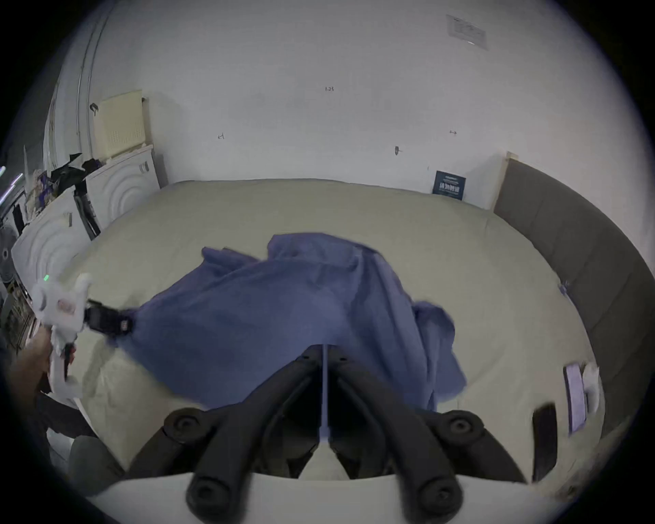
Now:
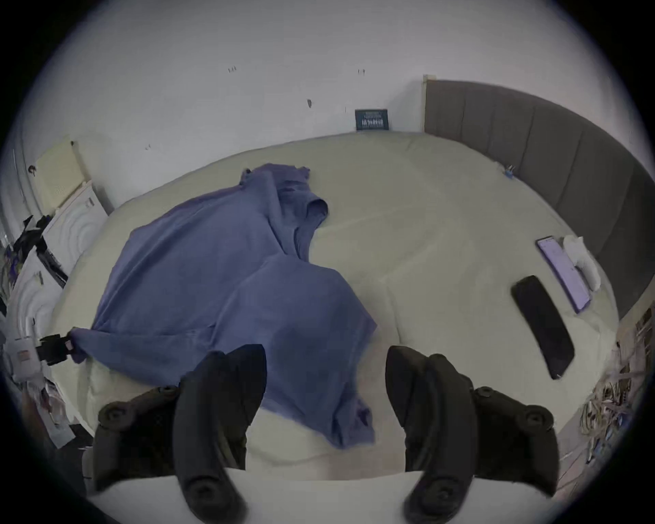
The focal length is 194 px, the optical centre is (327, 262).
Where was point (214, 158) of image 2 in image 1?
[287, 174]
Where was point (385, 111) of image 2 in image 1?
[463, 179]
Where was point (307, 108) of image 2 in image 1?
[393, 155]
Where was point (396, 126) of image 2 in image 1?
[469, 197]
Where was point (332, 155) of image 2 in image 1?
[418, 225]
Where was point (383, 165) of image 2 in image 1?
[467, 258]
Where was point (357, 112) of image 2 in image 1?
[438, 173]
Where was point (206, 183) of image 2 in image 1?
[282, 207]
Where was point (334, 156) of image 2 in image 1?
[420, 227]
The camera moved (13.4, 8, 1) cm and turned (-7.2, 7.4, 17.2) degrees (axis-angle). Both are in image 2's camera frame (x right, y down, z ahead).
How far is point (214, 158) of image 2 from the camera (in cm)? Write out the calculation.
In image 1: (287, 174)
Lens distortion: too large to triangulate
Depth ≈ 82.6 cm
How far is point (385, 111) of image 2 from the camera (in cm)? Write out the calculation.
In image 1: (463, 179)
Lens distortion: too large to triangulate
Depth ≈ 77.3 cm
